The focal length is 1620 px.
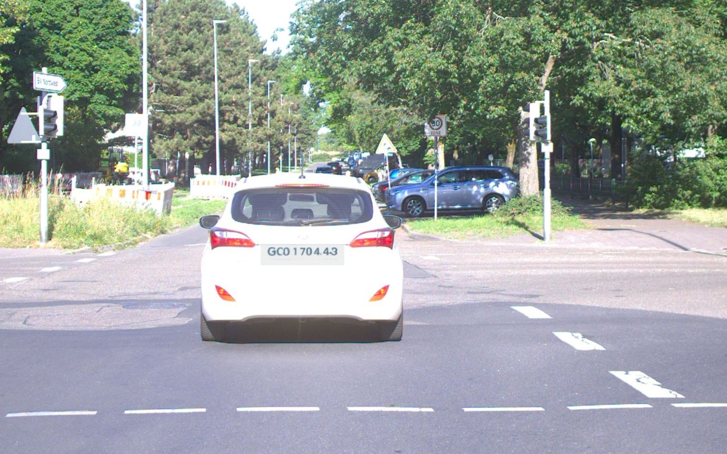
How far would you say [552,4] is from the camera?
1657 inches

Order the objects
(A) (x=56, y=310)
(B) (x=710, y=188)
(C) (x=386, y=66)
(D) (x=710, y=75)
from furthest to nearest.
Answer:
(B) (x=710, y=188) → (C) (x=386, y=66) → (D) (x=710, y=75) → (A) (x=56, y=310)

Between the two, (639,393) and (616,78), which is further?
(616,78)

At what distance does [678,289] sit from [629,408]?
35.1ft

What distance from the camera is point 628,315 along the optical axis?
17.2m

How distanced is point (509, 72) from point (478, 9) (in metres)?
1.68

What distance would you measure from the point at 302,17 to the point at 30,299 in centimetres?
2434

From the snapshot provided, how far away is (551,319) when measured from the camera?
660 inches

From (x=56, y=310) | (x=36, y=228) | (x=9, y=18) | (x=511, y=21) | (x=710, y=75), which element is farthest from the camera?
(x=9, y=18)

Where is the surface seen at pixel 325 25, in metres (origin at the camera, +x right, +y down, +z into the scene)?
(-1.01, -5.32, 43.05)

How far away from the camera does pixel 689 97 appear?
3890 cm

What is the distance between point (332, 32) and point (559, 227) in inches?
391

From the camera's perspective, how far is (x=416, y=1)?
4151 centimetres

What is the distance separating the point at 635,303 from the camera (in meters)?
18.6

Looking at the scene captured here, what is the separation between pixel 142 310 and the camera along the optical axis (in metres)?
17.9

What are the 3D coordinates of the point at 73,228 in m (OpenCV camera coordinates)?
(-6.06, 0.04, 33.86)

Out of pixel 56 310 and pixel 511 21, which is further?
pixel 511 21

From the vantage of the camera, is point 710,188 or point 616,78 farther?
point 710,188

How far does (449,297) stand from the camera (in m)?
19.7

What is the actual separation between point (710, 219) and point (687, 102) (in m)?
3.67

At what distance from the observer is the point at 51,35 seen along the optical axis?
78884 mm

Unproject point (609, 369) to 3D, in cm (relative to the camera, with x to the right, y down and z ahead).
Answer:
(193, 111, 1274)

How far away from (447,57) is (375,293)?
86.1 feet
